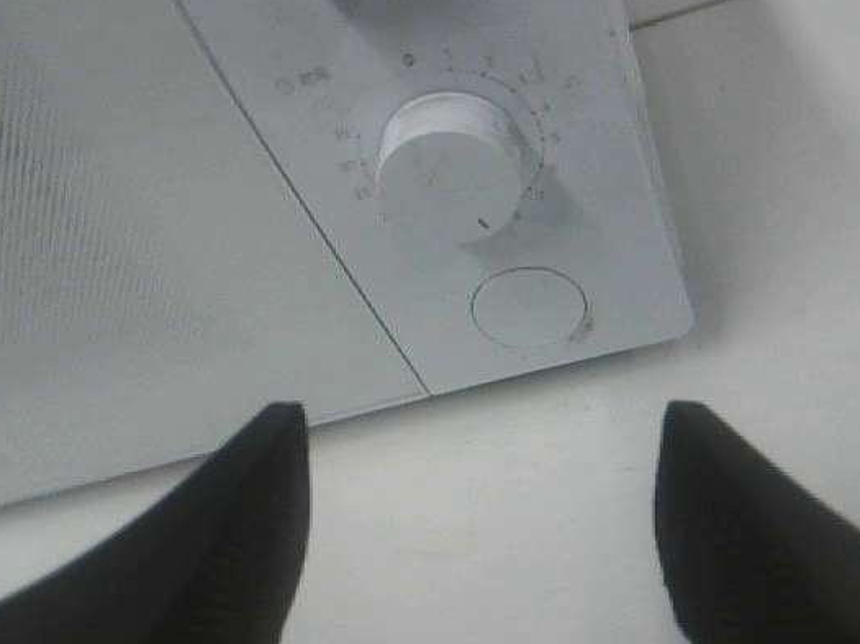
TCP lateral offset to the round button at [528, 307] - right by 2 cm
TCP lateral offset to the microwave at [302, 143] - left by 5 cm
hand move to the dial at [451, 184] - left by 1 cm, up by 1 cm, forward by 10 cm
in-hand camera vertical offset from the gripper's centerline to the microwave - up by 2 cm
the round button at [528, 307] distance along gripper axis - 13 cm
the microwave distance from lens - 22 cm
